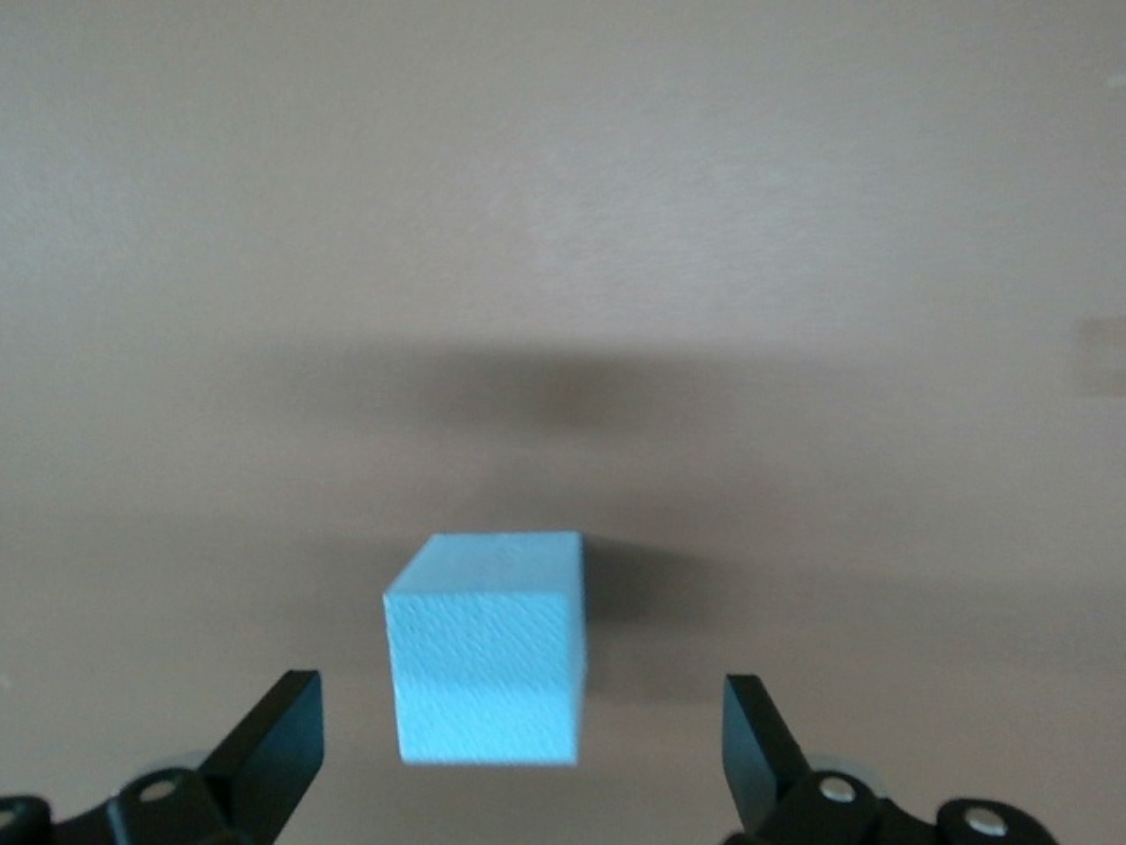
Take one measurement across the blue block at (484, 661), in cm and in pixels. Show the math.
Real size ≈ 8.4 cm
Opposite edges: (482, 534), (487, 763)
Size in the image = √((487 - 482)² + (763 - 534)²) = 229 px
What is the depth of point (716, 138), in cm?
24.6
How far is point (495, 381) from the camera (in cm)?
27.0
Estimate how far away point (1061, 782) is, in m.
0.285
